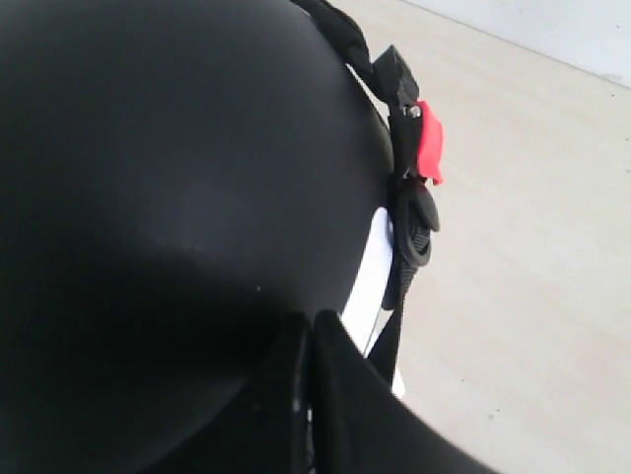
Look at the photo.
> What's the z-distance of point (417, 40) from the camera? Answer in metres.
About 0.61 metres
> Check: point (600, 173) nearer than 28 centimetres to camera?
No
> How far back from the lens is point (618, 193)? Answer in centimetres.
About 46 centimetres
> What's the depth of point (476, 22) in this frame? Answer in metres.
About 0.58 metres
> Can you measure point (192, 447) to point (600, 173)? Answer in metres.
About 0.50 metres
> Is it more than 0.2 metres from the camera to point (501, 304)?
Yes
